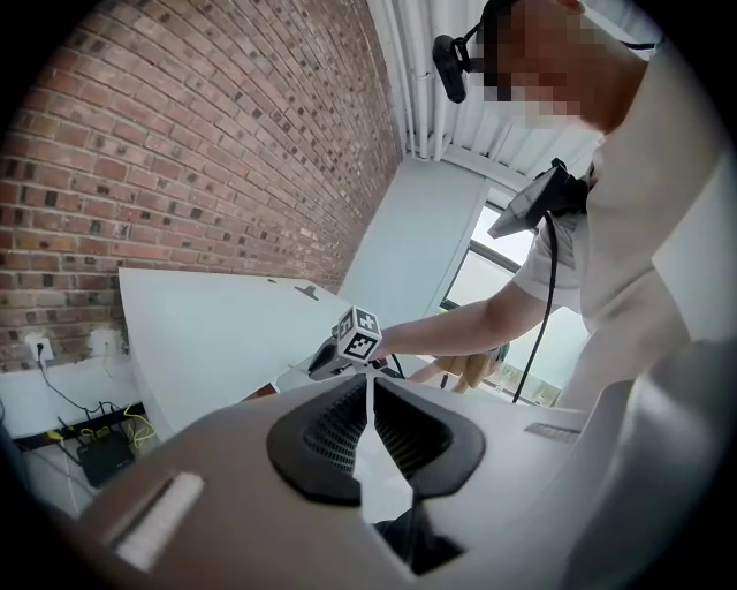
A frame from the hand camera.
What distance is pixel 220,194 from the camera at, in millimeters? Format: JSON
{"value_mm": 524}

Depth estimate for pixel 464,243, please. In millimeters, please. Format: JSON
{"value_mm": 1783}

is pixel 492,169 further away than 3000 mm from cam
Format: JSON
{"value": false}

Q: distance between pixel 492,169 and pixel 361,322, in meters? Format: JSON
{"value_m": 2.440}

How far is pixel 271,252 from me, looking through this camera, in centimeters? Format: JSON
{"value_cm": 94.7}

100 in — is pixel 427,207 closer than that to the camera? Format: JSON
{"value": true}

